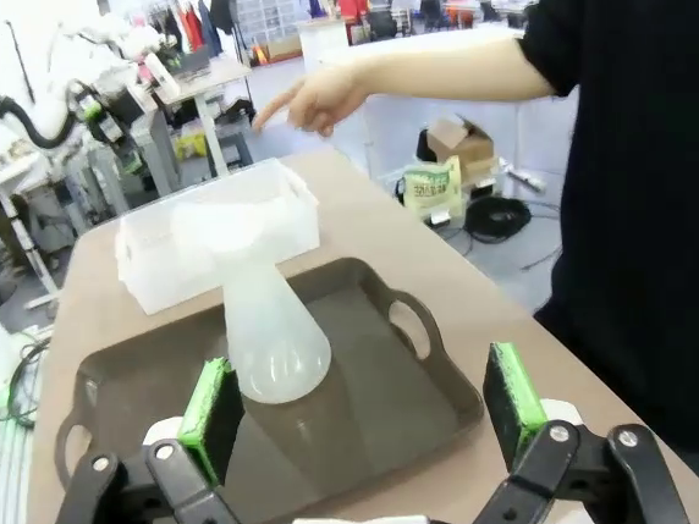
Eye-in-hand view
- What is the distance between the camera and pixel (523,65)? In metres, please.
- 0.448 metres
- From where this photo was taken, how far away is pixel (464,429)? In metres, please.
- 0.342 metres
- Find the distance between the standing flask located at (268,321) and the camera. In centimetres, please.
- 37.4 centimetres
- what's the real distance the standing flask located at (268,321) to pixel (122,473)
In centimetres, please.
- 28.9 centimetres
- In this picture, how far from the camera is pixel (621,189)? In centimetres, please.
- 35.8 centimetres
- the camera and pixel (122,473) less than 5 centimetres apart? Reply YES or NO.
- NO
